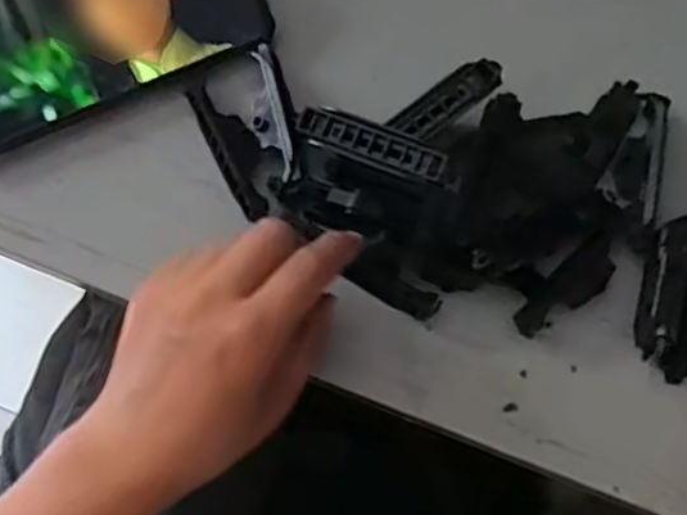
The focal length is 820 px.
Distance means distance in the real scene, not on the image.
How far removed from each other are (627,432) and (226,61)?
25.6cm

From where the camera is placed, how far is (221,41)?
407 mm

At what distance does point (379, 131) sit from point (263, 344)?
0.12 metres

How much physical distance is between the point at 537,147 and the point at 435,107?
2.01 inches

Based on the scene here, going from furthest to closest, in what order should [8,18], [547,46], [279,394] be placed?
[547,46]
[8,18]
[279,394]

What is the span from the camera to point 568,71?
422 millimetres

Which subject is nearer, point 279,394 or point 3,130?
point 279,394

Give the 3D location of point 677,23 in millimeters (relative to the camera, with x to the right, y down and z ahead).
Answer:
(167, -119, 444)

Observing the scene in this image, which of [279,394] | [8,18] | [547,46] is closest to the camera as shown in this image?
[279,394]

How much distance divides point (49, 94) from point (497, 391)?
0.835 ft

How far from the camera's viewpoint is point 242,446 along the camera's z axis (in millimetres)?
333

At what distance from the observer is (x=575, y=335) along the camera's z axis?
1.289 ft

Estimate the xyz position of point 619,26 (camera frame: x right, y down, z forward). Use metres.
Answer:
(0.138, -0.118, 0.441)

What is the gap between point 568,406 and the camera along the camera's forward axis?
0.39 metres

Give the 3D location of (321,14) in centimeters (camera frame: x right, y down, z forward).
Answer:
(-1.3, -12.5, 42.6)

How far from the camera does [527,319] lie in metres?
0.39

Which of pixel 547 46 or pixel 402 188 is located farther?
pixel 547 46

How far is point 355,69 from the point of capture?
41.5cm

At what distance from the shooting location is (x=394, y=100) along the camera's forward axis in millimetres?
409

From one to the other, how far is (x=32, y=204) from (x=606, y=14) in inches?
12.12

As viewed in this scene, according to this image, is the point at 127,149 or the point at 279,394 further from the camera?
the point at 127,149

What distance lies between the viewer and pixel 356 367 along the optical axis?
14.50 inches

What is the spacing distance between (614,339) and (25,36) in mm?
312
